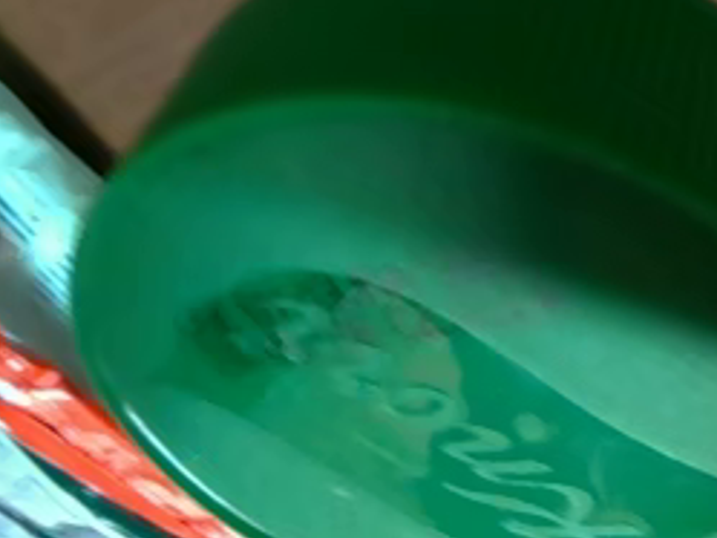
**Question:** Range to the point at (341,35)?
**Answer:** 6.5 centimeters

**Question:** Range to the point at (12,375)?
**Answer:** 18.2 centimeters

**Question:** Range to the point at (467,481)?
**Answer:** 7.8 centimeters

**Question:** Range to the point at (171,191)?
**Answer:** 6.9 centimeters

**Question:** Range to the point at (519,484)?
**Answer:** 7.6 centimeters

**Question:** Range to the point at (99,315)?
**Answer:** 8.1 centimeters

